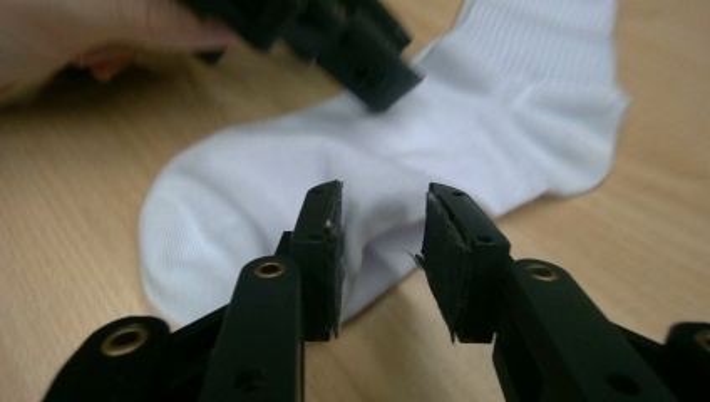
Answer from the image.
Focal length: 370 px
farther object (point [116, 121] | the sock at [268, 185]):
Point [116, 121]
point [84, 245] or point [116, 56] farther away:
Point [116, 56]
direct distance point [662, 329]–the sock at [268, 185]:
142 millimetres
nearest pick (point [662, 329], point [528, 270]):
Point [528, 270]
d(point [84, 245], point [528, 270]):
146 millimetres
